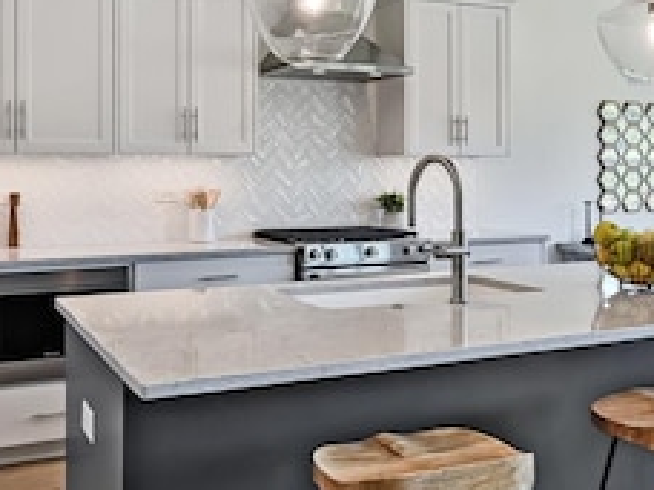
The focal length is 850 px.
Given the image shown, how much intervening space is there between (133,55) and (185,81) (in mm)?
301

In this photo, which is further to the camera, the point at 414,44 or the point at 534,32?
the point at 534,32

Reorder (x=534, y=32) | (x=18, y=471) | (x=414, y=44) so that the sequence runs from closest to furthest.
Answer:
(x=18, y=471) → (x=414, y=44) → (x=534, y=32)

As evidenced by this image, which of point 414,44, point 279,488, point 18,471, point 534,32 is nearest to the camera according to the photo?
point 279,488

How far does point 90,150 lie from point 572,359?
2567 millimetres

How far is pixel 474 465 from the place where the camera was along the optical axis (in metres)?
1.72

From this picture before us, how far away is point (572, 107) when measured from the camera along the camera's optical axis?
19.8 ft

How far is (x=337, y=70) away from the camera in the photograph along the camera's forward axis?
4559 millimetres

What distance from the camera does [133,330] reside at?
6.76 ft

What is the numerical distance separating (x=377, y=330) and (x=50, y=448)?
7.76 ft

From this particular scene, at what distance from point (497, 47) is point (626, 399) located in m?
3.38

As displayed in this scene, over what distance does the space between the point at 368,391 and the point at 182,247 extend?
2.22m

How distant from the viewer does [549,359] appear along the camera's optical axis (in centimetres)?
235

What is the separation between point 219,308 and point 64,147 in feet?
6.40

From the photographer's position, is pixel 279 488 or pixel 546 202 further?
pixel 546 202

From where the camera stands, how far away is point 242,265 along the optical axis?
4147 mm

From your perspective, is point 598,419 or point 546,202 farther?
point 546,202

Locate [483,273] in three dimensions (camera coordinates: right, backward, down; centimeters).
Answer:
(57, -321, 10)

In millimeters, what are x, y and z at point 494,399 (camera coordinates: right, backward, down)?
(424, -2269, 391)

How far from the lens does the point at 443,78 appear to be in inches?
198

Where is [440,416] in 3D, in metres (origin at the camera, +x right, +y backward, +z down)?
(0.27, -2.18, 0.42)

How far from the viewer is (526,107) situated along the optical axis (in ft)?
19.2

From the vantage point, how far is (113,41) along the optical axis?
13.3 feet
